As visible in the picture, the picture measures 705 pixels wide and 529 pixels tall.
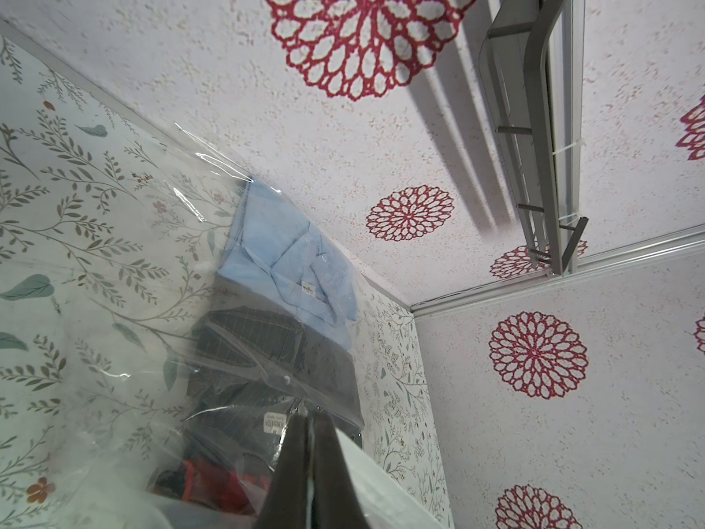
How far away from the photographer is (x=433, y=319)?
1003 millimetres

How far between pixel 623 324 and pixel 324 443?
93.2cm

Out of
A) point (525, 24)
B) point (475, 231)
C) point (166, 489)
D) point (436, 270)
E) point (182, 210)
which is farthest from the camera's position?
point (436, 270)

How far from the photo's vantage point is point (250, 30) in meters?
0.28

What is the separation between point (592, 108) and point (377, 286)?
0.46m

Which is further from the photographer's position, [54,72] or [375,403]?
[375,403]

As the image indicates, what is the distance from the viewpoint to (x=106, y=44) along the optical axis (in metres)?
0.26

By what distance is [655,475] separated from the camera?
2.205ft

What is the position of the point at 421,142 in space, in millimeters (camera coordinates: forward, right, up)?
(438, 95, 165)

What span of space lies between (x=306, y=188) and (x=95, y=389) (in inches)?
14.24

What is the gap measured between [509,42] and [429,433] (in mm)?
694

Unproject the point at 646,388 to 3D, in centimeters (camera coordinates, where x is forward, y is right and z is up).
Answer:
(71.3, 61.6, -24.5)

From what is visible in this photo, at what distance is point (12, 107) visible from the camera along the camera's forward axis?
21.4 cm

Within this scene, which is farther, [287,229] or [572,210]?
[572,210]

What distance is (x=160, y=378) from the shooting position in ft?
0.84

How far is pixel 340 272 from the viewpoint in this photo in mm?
589

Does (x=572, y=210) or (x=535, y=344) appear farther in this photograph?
(x=535, y=344)

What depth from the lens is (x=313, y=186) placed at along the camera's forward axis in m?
0.48

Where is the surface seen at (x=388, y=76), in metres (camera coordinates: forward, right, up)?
(0.347, 0.039, 0.204)

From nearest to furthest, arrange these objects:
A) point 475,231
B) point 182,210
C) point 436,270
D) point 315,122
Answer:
point 182,210 < point 315,122 < point 475,231 < point 436,270

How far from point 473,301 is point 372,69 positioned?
2.481 feet

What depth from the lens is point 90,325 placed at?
22.0cm

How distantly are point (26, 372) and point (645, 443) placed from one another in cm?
100.8
